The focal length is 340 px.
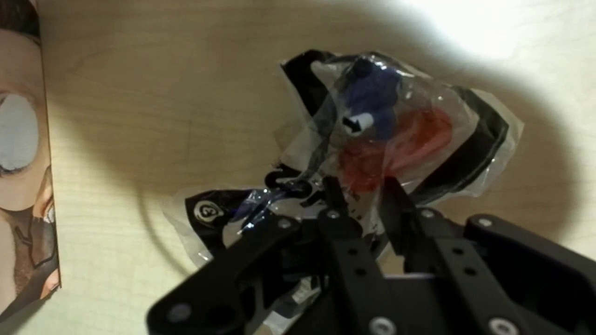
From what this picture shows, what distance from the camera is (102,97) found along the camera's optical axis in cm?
23.2

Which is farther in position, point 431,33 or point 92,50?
point 92,50

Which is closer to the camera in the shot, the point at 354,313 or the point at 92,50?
the point at 354,313

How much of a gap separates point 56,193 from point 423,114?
0.850ft

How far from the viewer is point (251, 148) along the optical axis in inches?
8.59

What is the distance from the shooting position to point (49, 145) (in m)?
0.246

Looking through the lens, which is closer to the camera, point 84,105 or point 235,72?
point 235,72

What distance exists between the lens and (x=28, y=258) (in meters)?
0.238

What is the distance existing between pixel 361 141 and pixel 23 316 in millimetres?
310

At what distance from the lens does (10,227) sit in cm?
22.1

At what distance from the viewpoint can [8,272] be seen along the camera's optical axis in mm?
224

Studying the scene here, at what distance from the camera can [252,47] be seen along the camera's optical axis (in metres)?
0.206

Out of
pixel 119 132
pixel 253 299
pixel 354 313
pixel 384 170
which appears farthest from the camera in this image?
pixel 119 132

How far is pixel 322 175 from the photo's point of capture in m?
0.169

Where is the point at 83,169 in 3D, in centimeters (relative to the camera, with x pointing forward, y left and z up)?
(24.5, 15.5, -0.1)

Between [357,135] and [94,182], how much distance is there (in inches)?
7.64

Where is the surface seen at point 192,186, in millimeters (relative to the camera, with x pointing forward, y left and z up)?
(230, 73, -12)

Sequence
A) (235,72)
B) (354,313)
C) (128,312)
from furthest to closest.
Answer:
1. (128,312)
2. (235,72)
3. (354,313)

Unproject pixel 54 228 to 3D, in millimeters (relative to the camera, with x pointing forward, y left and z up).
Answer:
(257, 184, -45)

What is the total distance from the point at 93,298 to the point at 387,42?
27.9 centimetres

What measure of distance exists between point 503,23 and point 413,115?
75 mm

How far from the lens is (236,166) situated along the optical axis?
222 millimetres
